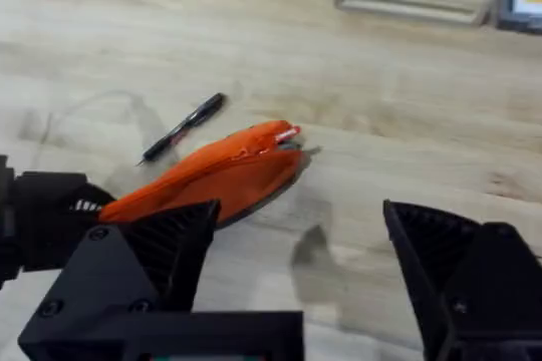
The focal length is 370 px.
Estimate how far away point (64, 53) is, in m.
0.52
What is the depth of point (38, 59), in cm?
52.6
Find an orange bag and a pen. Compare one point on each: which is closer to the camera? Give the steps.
Orange bag: pixel (239, 168), depth ≈ 36.5 cm
Pen: pixel (206, 110), depth ≈ 46.6 cm
Depths: 36.5 < 46.6
Closer: orange bag
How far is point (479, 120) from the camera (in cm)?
42.7
